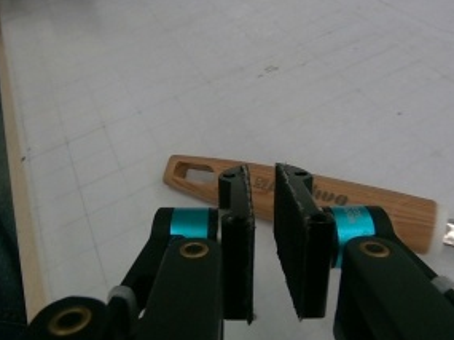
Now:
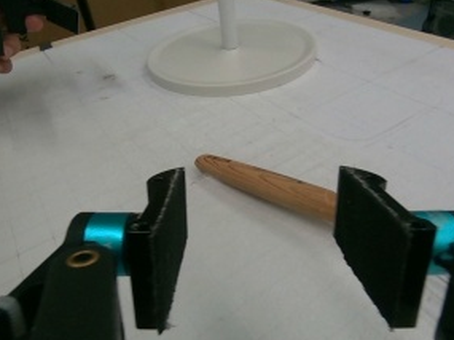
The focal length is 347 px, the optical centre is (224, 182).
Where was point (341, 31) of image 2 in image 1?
out of view
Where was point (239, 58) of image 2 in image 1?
out of view
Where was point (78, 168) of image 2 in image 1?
[128, 55]
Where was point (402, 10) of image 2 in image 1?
out of view
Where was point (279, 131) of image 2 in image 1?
[366, 21]
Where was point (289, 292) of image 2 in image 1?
hidden
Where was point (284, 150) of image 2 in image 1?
[372, 43]
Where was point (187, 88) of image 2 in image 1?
out of view
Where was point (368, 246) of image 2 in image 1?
on the gripper
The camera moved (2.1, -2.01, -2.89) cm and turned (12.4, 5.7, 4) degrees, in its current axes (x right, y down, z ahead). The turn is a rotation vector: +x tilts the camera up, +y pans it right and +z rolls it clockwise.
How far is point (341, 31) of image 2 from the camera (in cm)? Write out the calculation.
Match in image 1: out of view, so can't triangulate
Estimated depth ≈ 46.9 cm
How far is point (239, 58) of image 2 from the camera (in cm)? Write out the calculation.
Match in image 1: out of view, so can't triangulate
Estimated depth ≈ 40.0 cm
